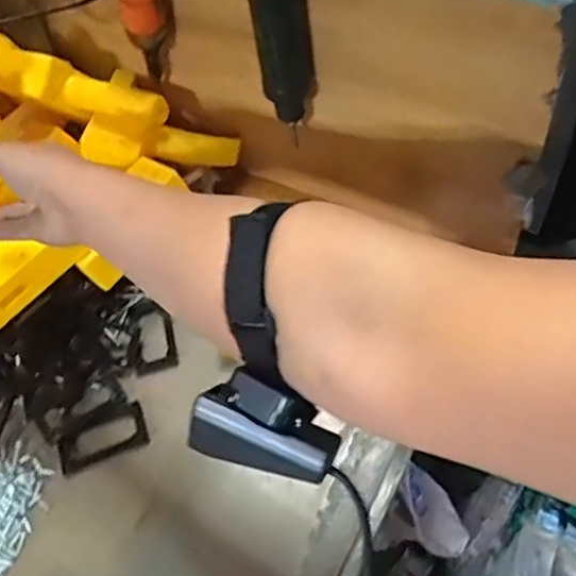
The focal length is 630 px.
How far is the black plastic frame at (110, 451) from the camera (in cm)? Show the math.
Edges: (57, 452), (144, 416)
Real span ≈ 8.2 cm
Span in the image = √((144 - 57)² + (452 - 416)²) = 94 px
Depth = focal length · real span / span in the image = 630 · 8.2 / 94 = 55.0 cm
